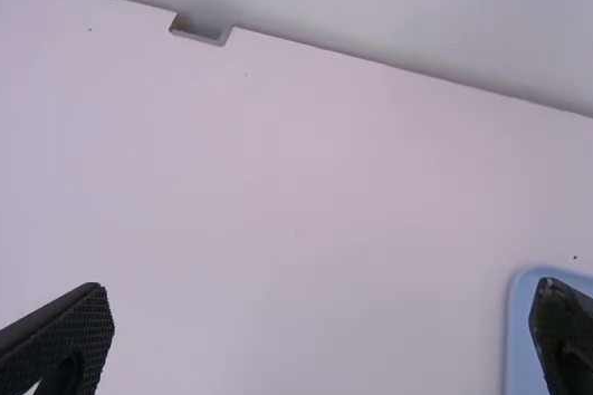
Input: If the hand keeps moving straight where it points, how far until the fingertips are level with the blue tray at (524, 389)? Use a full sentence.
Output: Along the tool axis, the blue tray at (524, 389) sits beyond the tool tip by 148 millimetres.
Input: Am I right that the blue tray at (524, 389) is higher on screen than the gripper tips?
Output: No.
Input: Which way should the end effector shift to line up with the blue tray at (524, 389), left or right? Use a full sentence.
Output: With the gripper as reference, the blue tray at (524, 389) sits to the right.
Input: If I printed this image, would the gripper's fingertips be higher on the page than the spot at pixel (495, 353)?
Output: Yes.
